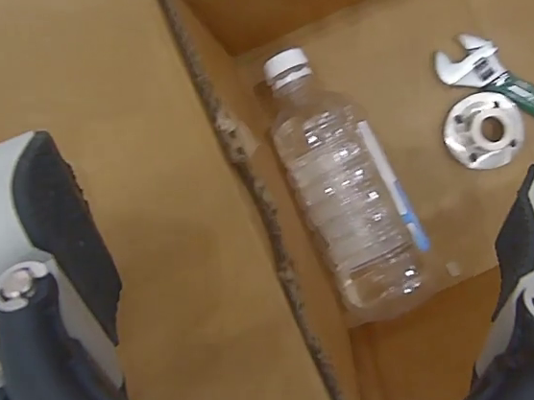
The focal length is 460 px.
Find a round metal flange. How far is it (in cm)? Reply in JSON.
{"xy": [485, 131], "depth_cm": 33.8}
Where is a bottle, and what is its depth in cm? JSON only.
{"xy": [365, 226], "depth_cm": 28.0}
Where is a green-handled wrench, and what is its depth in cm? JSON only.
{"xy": [480, 68], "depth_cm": 33.6}
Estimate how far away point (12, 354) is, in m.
0.070
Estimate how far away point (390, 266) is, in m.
0.277
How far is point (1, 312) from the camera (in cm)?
7.3
